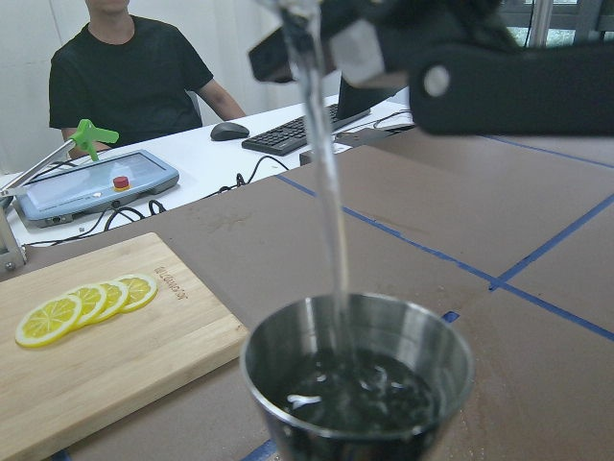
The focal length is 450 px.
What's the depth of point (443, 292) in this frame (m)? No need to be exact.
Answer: Depth: 0.44 meters.
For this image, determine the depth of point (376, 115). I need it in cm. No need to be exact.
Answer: Its depth is about 138 centimeters.
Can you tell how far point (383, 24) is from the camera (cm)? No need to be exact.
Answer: I'd estimate 9 centimeters.
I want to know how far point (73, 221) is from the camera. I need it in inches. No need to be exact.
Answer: 33 inches, roughly.
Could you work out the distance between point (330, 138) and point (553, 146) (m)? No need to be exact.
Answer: Approximately 0.79 meters.
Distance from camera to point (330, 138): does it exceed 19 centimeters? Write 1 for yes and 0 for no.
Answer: 0
